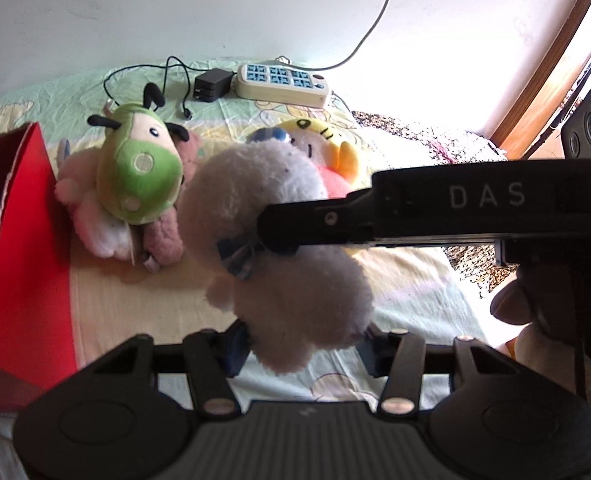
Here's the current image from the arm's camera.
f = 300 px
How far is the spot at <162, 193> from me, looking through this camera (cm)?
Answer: 21 centimeters.
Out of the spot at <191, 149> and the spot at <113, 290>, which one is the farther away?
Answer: The spot at <191, 149>.
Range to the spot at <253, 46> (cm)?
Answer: 56 centimeters.
